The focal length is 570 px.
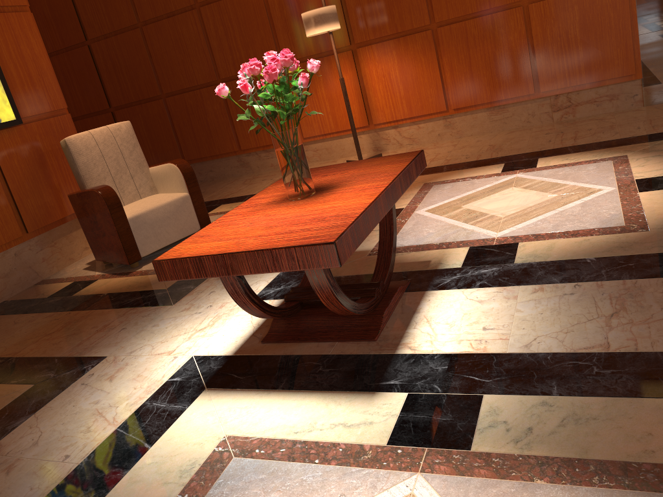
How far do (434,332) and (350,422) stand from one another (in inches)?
21.5

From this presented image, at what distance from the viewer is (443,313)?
2.27 metres

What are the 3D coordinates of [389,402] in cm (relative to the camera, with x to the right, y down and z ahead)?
(18, 56, 180)

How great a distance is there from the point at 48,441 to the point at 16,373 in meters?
0.83

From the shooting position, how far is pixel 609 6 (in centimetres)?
467

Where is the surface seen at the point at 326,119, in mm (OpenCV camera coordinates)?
(-50, -1102, 5954)

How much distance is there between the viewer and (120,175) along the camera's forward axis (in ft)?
14.2

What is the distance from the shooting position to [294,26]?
5.72 metres

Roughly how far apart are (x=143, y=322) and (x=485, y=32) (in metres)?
3.86

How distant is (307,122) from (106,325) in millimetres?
3522

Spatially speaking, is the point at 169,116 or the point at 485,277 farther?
the point at 169,116

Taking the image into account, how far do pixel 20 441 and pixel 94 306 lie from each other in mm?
1351

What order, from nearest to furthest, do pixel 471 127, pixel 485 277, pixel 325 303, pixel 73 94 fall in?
pixel 325 303
pixel 485 277
pixel 471 127
pixel 73 94

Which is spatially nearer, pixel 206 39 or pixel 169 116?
pixel 206 39

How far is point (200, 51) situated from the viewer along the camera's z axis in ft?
20.4

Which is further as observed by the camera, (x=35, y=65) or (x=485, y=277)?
(x=35, y=65)

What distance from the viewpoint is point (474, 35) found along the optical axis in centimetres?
513

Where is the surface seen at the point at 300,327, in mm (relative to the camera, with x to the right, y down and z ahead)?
(-132, 429, 2420)

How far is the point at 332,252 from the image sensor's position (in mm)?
1737

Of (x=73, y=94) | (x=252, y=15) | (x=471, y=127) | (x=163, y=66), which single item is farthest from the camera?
(x=73, y=94)

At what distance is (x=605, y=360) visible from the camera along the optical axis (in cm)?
173

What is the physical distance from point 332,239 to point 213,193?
175 inches

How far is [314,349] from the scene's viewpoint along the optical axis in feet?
7.40
